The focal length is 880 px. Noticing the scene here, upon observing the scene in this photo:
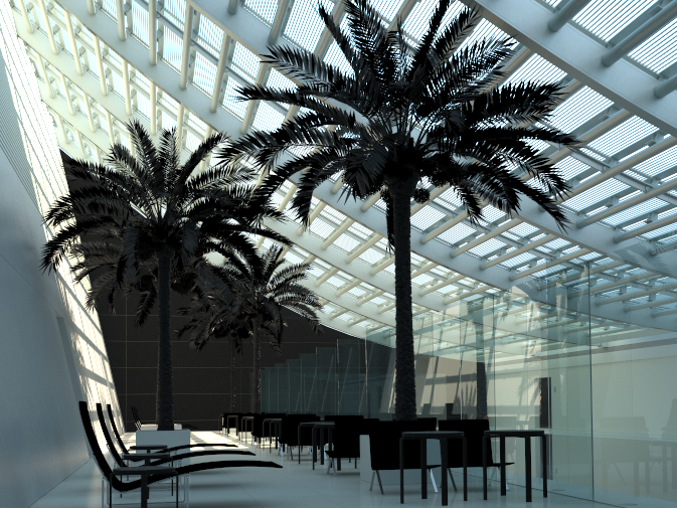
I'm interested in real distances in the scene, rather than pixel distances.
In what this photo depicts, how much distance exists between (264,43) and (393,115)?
227 inches

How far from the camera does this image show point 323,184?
24801mm

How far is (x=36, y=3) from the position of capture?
1074 inches

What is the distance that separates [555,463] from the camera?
9100 mm

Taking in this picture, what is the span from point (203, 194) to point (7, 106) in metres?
5.91

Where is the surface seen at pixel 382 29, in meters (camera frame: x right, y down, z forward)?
(0.61, -2.97, 12.25)

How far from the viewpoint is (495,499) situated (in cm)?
951

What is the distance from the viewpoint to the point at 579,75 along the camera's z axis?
43.5ft

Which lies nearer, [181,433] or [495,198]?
[495,198]

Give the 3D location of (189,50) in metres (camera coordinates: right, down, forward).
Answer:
(-3.50, -4.75, 21.99)

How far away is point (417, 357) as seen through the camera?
14865 mm

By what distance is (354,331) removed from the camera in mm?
42950

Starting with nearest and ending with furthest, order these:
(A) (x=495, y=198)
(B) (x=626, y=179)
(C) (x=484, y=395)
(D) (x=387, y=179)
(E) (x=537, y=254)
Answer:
(C) (x=484, y=395) < (D) (x=387, y=179) < (A) (x=495, y=198) < (B) (x=626, y=179) < (E) (x=537, y=254)

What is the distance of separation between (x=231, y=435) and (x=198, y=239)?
18.2m

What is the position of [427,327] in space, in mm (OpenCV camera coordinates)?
(1519, 1260, 14988)

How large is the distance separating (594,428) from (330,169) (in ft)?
21.3

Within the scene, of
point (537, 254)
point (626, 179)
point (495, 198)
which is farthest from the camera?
point (537, 254)

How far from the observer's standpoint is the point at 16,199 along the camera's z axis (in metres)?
16.7

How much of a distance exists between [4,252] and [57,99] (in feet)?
80.1

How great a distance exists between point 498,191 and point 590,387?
574 centimetres

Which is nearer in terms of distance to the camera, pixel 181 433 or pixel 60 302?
pixel 181 433

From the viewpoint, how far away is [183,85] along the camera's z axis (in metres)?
24.1

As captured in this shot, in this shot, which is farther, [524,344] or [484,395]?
[484,395]
